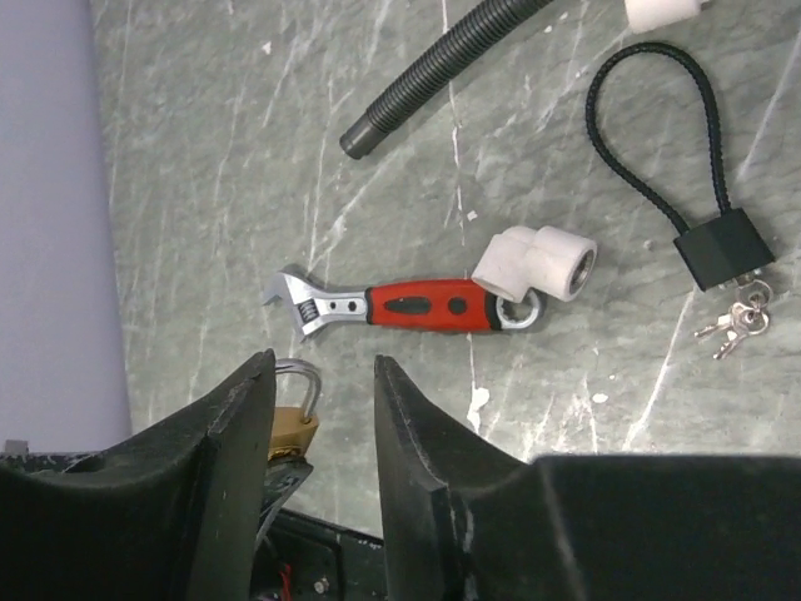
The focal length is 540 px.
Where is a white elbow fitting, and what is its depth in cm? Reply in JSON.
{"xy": [541, 259], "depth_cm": 30.8}
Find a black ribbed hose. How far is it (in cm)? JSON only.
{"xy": [431, 80], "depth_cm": 36.7}
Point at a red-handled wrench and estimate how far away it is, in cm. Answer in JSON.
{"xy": [437, 306], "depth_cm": 38.0}
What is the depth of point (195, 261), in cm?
59.0
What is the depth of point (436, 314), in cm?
38.1
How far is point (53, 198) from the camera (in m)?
0.679
